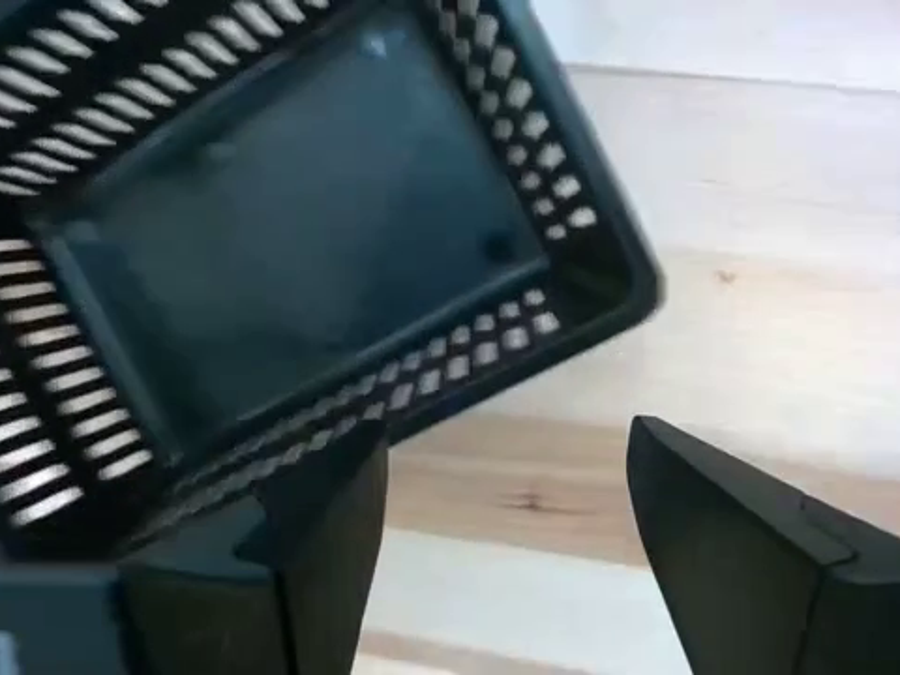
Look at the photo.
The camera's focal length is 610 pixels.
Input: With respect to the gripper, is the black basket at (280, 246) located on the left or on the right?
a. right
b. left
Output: b. left
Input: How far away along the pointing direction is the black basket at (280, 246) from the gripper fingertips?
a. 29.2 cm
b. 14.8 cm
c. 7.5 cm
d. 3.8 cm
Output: c. 7.5 cm
